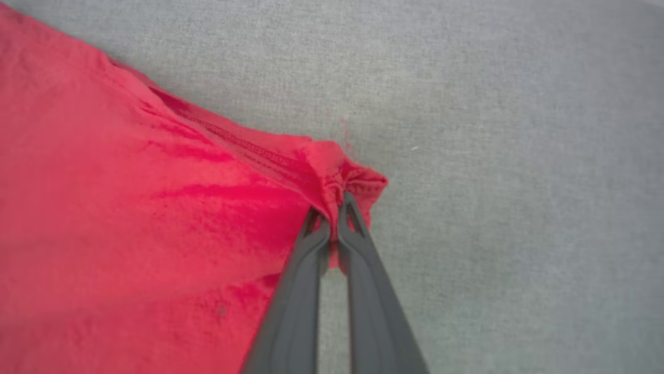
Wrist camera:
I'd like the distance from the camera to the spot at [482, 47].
17.0 cm
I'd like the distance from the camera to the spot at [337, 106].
16.1 cm
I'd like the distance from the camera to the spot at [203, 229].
14.7 cm
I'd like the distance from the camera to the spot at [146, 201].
14.9 cm
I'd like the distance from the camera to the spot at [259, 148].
14.4 cm
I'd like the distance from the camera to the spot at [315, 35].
16.9 cm
